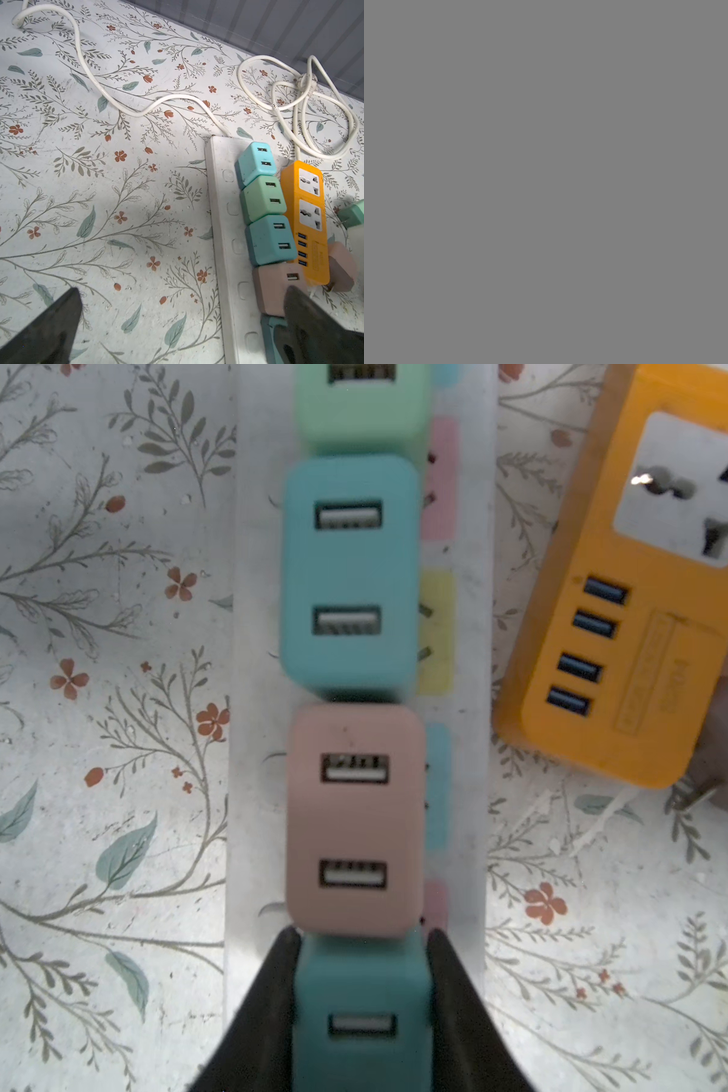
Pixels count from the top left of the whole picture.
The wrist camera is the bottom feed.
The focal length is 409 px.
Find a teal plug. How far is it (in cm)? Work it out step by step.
Location: (361, 1026)
Edge pixels: (294, 1010), (431, 1010)
Span in the image = 431 − 294 = 137 px
True span ≈ 2.3 cm
Depth = focal length × true span ÷ span in the image = 409 × 2.3 ÷ 137 = 6.9 cm
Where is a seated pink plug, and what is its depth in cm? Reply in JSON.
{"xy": [354, 818], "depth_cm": 6.9}
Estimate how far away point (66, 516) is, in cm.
15.7
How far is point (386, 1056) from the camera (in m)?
0.068
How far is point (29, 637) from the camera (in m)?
0.157
